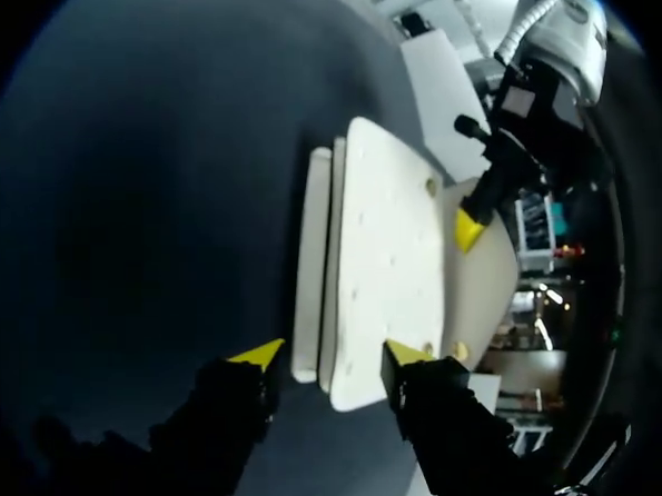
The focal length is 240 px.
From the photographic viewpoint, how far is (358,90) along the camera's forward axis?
0.27 meters

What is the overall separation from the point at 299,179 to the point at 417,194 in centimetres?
9.8

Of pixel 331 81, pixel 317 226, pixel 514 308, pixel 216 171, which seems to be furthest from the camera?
pixel 514 308

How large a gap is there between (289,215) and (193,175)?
3.05 inches

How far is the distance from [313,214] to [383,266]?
0.06 m

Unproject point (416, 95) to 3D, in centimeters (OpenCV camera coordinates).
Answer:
(19.5, -35.3, 43.5)

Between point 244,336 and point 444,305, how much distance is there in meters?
0.19

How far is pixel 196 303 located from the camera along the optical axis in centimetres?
11.8

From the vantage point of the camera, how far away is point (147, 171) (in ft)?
0.33

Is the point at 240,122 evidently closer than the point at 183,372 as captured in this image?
No

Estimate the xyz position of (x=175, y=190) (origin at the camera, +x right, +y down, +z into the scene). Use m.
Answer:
(-0.090, -0.034, 0.112)

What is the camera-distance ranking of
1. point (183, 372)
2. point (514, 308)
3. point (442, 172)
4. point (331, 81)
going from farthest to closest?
point (514, 308)
point (442, 172)
point (331, 81)
point (183, 372)

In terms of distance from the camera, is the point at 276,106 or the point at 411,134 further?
the point at 411,134

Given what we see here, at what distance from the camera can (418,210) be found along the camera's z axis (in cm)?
18.5

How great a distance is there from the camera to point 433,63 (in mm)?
395

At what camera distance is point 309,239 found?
15.7cm

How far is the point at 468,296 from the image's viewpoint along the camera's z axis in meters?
0.19

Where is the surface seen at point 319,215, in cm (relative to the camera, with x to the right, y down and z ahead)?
(-0.8, -2.2, 16.0)

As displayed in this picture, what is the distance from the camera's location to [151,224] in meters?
0.10

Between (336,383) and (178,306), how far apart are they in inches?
3.96

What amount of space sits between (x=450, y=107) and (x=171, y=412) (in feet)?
1.93

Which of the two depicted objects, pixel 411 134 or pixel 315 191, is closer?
pixel 315 191

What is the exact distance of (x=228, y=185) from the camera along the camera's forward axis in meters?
0.14
